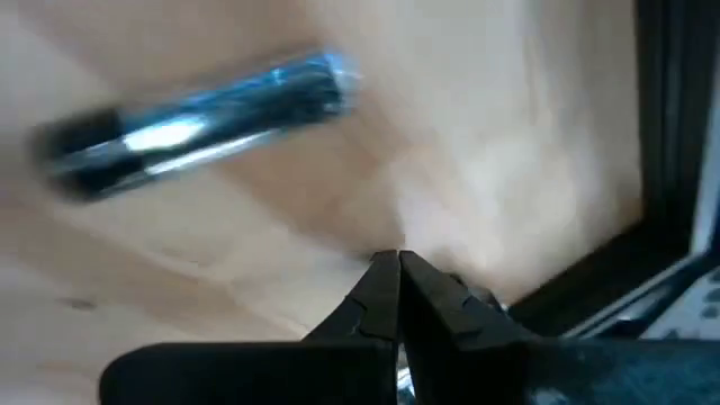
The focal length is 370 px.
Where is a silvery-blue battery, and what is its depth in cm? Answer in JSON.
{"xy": [118, 146], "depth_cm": 5.7}
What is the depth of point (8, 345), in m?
0.084
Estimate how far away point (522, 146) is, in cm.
9.8
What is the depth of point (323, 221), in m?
0.091
